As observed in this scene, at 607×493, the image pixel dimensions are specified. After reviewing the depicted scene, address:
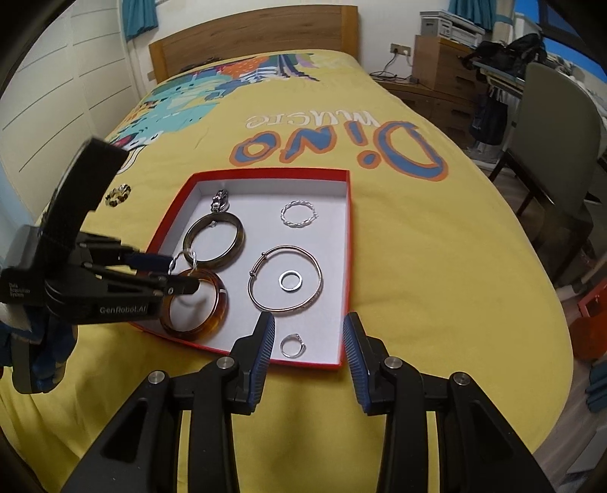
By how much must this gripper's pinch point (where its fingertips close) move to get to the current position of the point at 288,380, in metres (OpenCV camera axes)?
(-0.016, 0.054, 0.027)

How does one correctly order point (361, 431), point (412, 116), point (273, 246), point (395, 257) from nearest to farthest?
point (361, 431)
point (395, 257)
point (273, 246)
point (412, 116)

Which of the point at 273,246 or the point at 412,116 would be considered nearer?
the point at 273,246

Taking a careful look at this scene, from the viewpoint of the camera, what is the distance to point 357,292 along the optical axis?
198 millimetres

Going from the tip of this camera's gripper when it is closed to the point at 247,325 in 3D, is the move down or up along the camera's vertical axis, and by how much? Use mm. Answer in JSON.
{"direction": "down", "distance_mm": 22}

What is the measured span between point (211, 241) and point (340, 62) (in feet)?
4.21

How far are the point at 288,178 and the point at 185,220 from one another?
139 millimetres

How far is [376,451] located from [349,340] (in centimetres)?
10.6

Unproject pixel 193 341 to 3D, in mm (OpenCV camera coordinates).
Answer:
(-103, 74, 181)

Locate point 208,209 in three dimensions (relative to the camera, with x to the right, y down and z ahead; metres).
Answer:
(-0.128, -0.063, 0.276)

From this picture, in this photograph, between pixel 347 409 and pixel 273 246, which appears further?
pixel 273 246

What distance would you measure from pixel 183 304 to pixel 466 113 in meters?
1.90

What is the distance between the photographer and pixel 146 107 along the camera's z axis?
82.4 cm

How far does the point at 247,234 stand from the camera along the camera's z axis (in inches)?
9.85

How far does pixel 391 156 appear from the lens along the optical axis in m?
0.32

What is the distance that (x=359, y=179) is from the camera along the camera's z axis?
285mm

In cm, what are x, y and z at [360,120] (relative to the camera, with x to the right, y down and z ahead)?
(10.7, -28.6, 41.6)

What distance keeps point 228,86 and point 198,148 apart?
2.269 feet

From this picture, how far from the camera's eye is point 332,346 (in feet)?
0.59

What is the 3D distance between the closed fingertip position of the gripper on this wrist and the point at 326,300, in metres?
0.07

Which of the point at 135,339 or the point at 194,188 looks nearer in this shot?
the point at 135,339

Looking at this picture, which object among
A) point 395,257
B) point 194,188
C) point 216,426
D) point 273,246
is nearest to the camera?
point 216,426

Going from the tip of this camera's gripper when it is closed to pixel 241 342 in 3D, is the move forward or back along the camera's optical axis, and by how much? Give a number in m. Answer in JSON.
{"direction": "back", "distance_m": 0.040}

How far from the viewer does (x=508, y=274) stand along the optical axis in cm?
19.3

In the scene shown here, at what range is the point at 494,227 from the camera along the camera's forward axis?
0.24 meters

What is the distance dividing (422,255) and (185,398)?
0.739ft

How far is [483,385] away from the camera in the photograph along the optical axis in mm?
134
